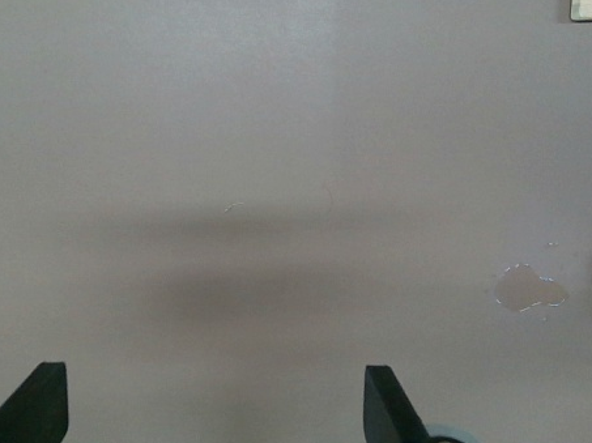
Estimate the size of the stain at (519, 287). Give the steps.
True size ≈ 6.6 cm
Edges: (502, 277), (548, 305)
Size in pixels = sqrt((548 - 502)^2 + (305 - 277)^2) = 54 px
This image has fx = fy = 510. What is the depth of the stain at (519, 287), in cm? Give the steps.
Depth = focal length * true size / size in pixels = 510 * 6.6 / 54 = 62.3 cm
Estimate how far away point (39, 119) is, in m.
0.568
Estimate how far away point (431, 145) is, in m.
0.568
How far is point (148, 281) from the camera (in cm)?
59.7
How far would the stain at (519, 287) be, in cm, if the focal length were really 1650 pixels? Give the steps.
Depth = focal length * true size / size in pixels = 1650 * 6.6 / 54 = 201.7 cm
